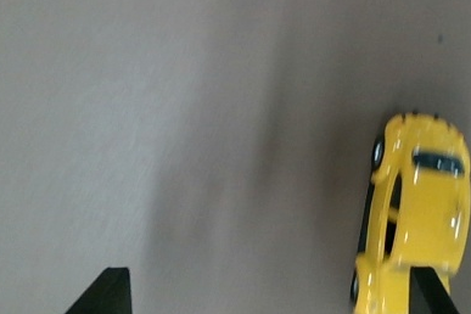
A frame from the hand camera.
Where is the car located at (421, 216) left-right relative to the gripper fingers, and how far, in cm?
6.5 centimeters right.
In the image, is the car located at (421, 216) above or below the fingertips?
Above.
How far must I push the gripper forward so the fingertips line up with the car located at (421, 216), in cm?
4.9 centimeters forward.
